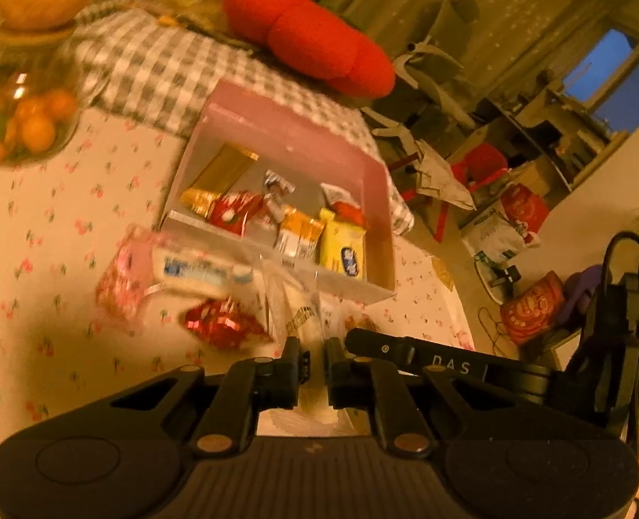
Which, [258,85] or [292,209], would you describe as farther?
[258,85]

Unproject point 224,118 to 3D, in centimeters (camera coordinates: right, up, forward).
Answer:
(-11.3, 17.0, 36.4)

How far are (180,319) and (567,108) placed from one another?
256.3cm

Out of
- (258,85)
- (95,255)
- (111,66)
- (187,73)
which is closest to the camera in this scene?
(95,255)

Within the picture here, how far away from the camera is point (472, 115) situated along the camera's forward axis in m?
2.081

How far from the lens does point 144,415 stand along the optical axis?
6.3 cm

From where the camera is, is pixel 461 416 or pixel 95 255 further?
pixel 95 255

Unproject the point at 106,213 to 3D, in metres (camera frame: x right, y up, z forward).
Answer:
(-0.189, 0.042, 0.252)

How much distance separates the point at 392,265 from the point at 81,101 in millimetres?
417

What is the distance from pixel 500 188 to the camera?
5.557 ft

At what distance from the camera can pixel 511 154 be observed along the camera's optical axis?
6.047 ft

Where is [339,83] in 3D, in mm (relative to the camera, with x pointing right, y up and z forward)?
(34, 296, 506)

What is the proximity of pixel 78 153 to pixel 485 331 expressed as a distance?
57.88 inches

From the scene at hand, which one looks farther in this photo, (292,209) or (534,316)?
(534,316)

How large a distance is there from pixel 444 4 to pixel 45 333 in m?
2.099

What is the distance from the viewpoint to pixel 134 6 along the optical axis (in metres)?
0.373

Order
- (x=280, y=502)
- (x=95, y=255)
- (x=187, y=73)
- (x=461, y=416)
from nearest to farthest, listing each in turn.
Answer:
(x=280, y=502) < (x=461, y=416) < (x=95, y=255) < (x=187, y=73)

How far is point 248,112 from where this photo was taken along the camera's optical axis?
37.4cm

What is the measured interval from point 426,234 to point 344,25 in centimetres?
115.0

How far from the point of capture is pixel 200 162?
321 millimetres

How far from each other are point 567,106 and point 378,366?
2554 millimetres

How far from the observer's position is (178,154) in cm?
34.7

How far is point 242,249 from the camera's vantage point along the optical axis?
283 mm
